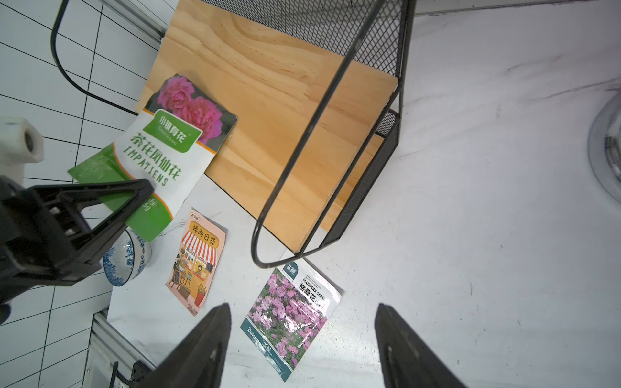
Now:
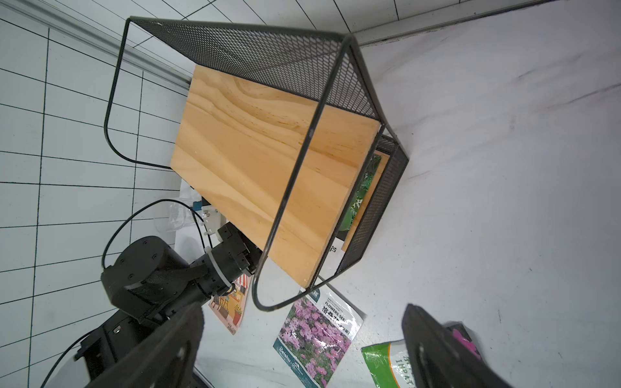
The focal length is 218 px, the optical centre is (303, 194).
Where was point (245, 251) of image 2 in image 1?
moved
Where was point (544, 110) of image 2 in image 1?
[526, 103]
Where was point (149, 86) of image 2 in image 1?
[110, 25]
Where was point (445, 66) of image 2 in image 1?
[443, 51]
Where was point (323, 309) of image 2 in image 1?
[300, 287]
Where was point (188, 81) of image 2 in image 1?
[160, 30]
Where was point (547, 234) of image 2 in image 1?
[518, 215]
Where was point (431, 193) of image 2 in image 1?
[419, 173]
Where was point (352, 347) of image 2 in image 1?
[328, 324]
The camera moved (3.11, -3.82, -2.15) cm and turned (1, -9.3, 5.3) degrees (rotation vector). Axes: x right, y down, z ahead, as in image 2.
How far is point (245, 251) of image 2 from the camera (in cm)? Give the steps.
In image 1: it moved, so can't triangulate
Estimated depth ~ 29.5 cm
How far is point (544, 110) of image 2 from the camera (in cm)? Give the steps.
In image 1: (526, 103)
Lens distortion: small
Without the rotation = (526, 103) rotated by (-1, 9.3, -5.3) degrees = (599, 63)
Disparity in x = 599 - 544 = 55 px
Pixels from centre = 599 - 303 = 296 px
Depth = (focal length * move right - pixels from centre * move ahead) / disparity = (218 * 3.11 - 296 * (-2.15)) / 55 = (677.98 - (-636.4)) / 55 = 1314.38 / 55 = 23.9 cm
